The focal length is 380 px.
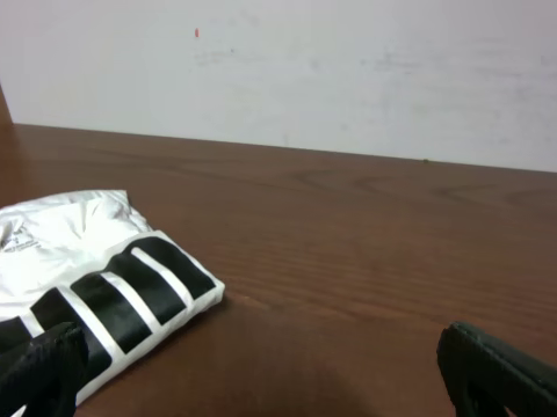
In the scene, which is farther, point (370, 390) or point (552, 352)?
point (552, 352)

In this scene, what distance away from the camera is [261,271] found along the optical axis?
367 mm

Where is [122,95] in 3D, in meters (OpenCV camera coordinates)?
(-0.259, -0.188, 0.613)

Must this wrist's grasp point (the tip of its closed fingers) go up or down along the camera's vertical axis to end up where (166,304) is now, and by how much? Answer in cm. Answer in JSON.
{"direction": "down", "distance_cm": 3.4}

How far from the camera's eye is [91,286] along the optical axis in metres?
0.265

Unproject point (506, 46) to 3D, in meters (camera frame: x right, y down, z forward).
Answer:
(0.306, -0.218, 0.514)

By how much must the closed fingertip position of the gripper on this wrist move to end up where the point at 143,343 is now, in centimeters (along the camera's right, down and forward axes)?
(-8.8, 5.8, 15.8)

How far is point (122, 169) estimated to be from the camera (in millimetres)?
532

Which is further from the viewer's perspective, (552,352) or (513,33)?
(513,33)

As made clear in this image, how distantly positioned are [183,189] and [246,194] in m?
0.083

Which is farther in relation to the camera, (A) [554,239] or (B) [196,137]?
(B) [196,137]

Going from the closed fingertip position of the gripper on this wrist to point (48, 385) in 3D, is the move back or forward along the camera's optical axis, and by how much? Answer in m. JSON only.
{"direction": "back", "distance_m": 0.018}

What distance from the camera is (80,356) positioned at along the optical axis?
0.091 m

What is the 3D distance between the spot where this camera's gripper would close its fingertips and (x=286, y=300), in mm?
246

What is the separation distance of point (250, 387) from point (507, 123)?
1.744 ft

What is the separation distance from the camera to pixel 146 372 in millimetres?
268

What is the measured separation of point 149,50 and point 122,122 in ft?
0.443

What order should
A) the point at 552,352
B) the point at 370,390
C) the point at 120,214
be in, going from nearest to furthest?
the point at 370,390
the point at 552,352
the point at 120,214

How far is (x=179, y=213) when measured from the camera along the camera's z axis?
0.445 metres

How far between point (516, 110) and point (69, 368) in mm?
637

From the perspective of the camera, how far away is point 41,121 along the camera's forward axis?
655 mm

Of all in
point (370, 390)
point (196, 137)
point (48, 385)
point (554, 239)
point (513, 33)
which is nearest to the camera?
point (48, 385)

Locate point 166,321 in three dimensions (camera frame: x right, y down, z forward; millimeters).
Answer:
(-79, 79, 260)

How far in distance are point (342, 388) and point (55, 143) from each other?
0.576 meters

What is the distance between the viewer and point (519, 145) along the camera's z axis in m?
0.580

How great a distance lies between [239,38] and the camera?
1.798 ft

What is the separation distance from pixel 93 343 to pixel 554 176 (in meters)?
0.653
